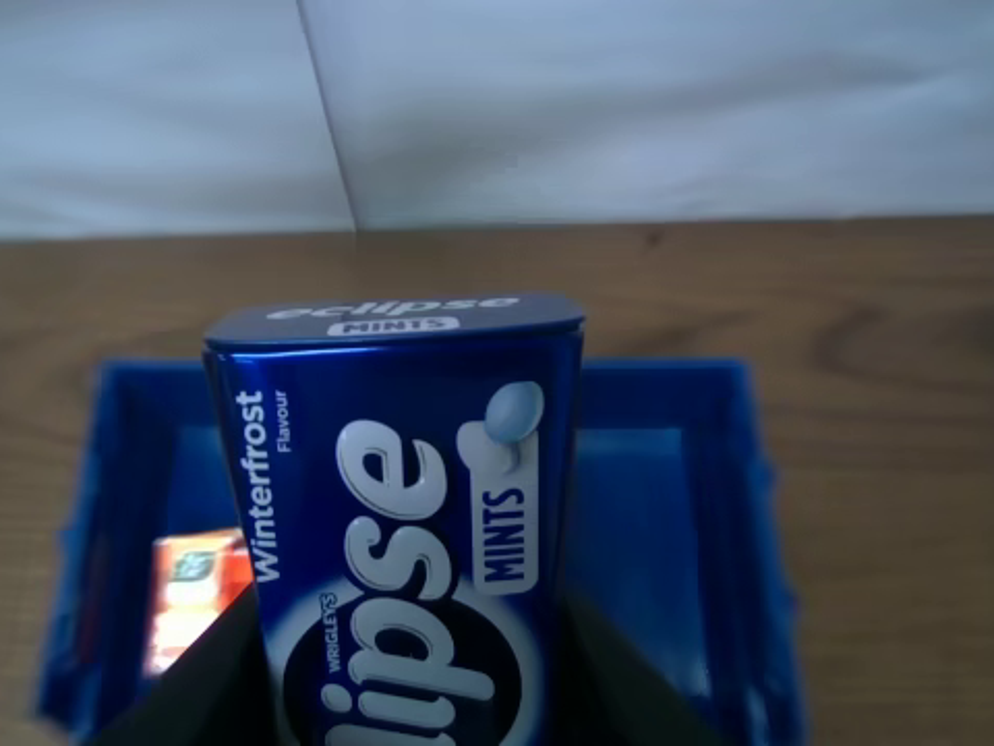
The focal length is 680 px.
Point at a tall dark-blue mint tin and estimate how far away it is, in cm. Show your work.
Location: (390, 488)
Edges: (241, 520), (562, 520)
Span in the image = 562 - 241 = 321 px
True span ≈ 3.0 cm
Distance = focal length · true span / span in the image = 680 · 3.0 / 321 = 6.4 cm
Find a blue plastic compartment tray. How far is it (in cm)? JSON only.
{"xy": [110, 498], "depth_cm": 31.0}
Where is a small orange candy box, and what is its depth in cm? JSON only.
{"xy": [195, 587], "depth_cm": 32.7}
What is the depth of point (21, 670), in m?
0.351
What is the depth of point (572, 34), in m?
0.259
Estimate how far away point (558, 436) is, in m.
0.061
